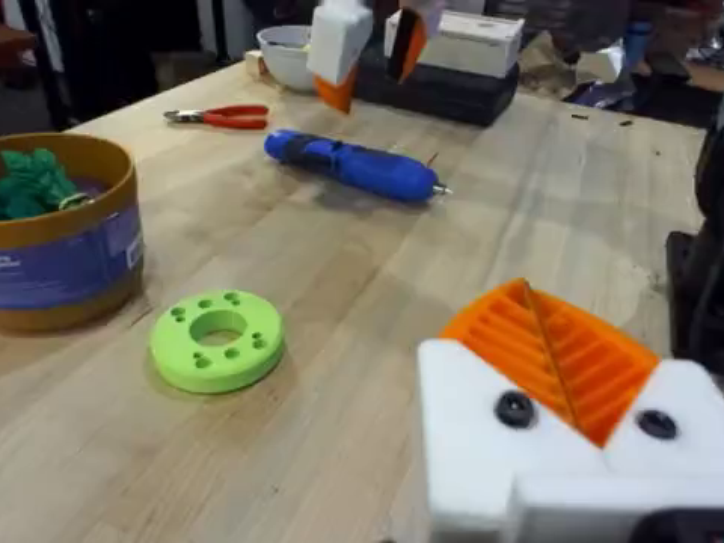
Operator: I'd like to know the distance between the spot at (245, 171) and the spot at (593, 222). I need it in inches. Just the number.
Robot: 15.3
Operator: I need the actual distance from the spot at (359, 306) to the spot at (356, 217), not the on-screen one. I need it in inches. Just the number.
Robot: 5.6
Operator: Distance of the spot at (673, 358) relative to the spot at (213, 133)? I need it in inches. Just the number.
Robot: 22.7
Operator: Tell me the distance from the viewpoint to the spot at (245, 171). I need it in inches. Just the number.
Robot: 24.8
Operator: Can you see whether the spot at (359, 306) or the spot at (653, 175) is farther from the camera?
Robot: spot at (653, 175)
Operator: Of the spot at (593, 222) and the spot at (673, 358), which lies nearer to the camera?
Robot: spot at (673, 358)
Operator: does the spot at (213, 133) sit further than 50 inches away from the lens
Robot: No
Operator: What depth would a depth sensor at the camera report for the spot at (356, 217)? I need it in inches. Just the number.
Robot: 22.1
